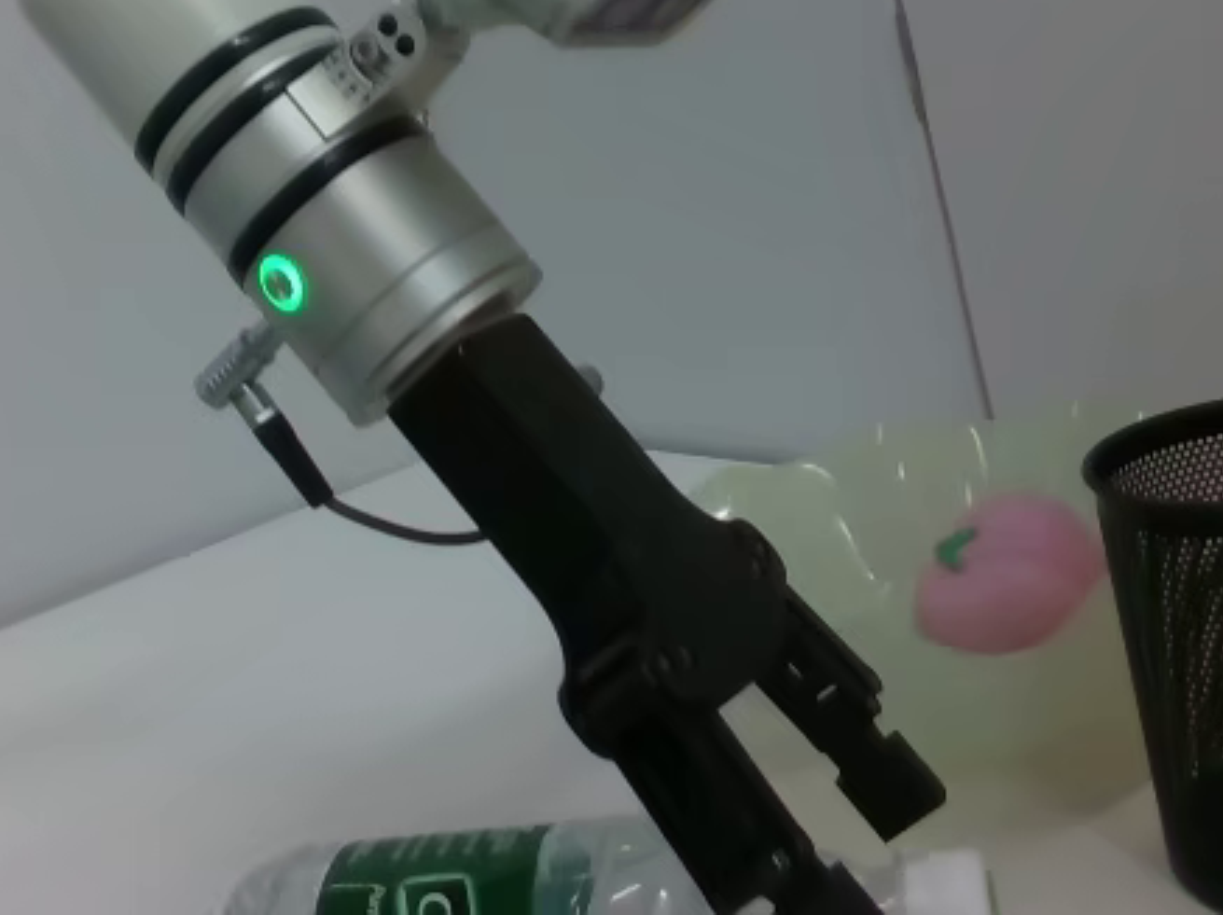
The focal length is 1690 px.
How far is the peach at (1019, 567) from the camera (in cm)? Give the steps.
Physical size ≈ 6.0 cm
Endpoints: (942, 645), (1074, 513)
Size in the image = √((1074 - 942)² + (645 - 513)²) = 187 px
Distance = focal length × physical size / size in the image = 1690 × 6.0 / 187 = 54.2 cm
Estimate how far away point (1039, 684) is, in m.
0.48
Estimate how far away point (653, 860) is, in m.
0.42
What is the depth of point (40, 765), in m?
0.70
